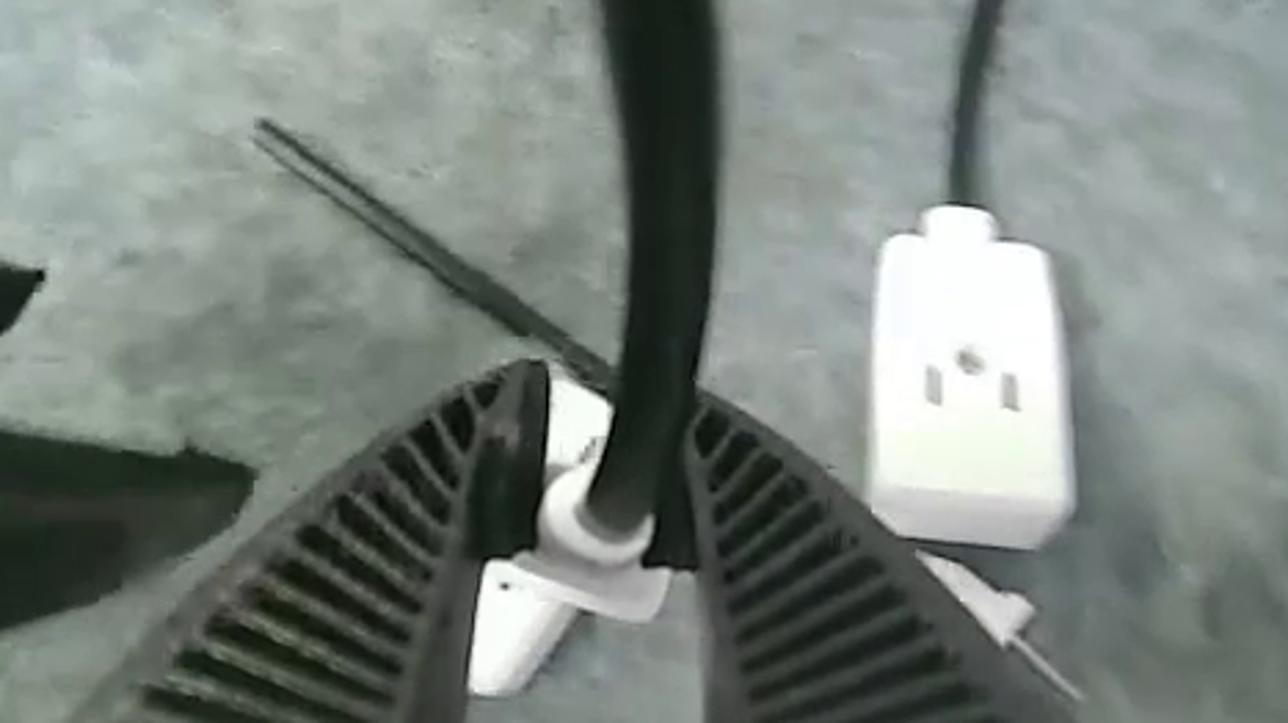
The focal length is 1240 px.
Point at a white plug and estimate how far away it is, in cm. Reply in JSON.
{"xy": [972, 437], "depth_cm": 19.7}
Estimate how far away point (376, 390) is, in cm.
23.3
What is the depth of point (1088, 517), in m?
0.213
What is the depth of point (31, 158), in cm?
26.0
